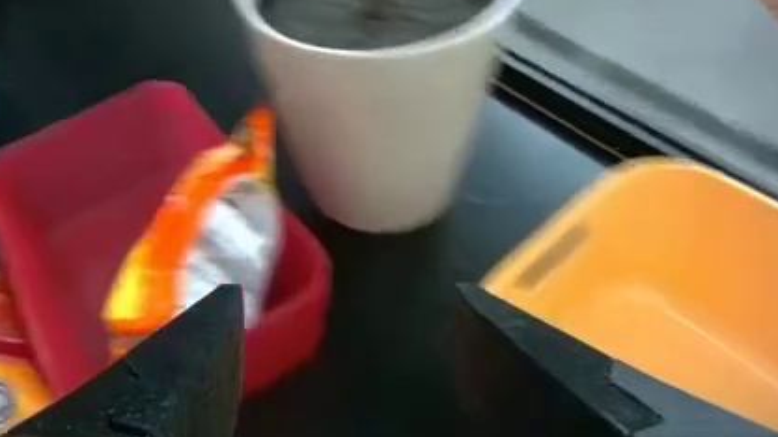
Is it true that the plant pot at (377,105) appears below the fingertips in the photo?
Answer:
No.
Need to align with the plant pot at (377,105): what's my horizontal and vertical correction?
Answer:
Move the gripper 22 millimetres to the right and 7 millimetres up.
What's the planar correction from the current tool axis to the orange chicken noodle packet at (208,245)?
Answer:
The sideways and vertical offset from the gripper's axis to the orange chicken noodle packet at (208,245) is 46 millimetres to the left and 35 millimetres down.
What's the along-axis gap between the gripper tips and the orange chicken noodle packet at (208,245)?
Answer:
116 millimetres forward.
